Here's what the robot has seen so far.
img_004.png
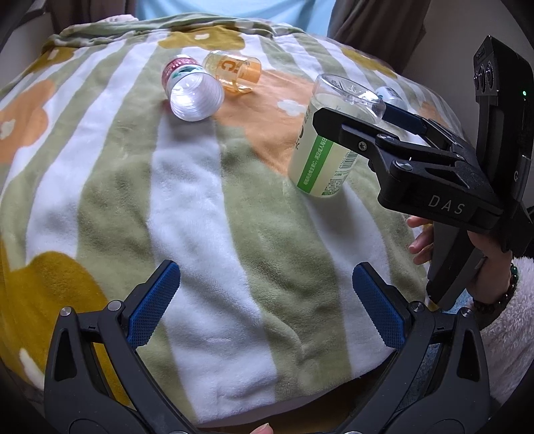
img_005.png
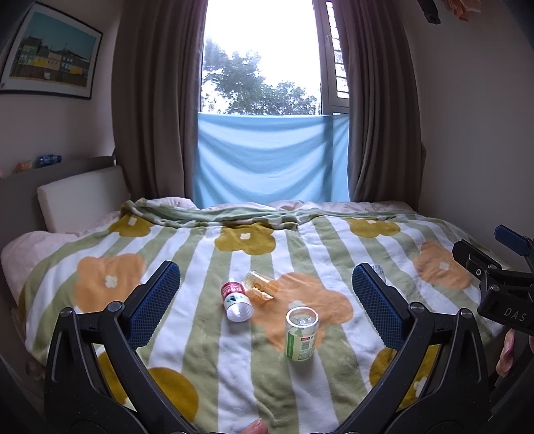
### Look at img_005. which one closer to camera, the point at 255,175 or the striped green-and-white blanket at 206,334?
striped green-and-white blanket at 206,334

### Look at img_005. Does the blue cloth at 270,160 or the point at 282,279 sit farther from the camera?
blue cloth at 270,160

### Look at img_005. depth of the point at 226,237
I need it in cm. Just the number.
80.8

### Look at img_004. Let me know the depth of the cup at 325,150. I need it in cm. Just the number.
15.7

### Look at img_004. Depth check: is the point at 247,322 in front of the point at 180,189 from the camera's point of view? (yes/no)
yes

